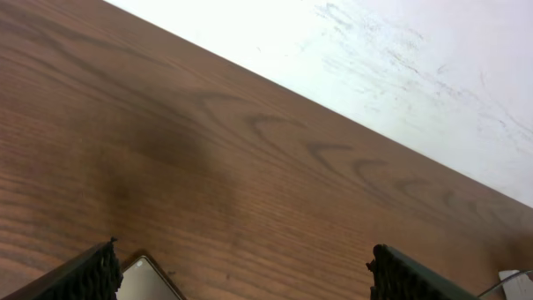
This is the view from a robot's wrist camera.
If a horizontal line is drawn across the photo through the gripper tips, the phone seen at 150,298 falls below it.
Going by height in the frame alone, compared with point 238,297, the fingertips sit higher.
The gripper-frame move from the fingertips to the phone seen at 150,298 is 3.8 inches to the left, 6.4 inches down and 4.4 inches forward.
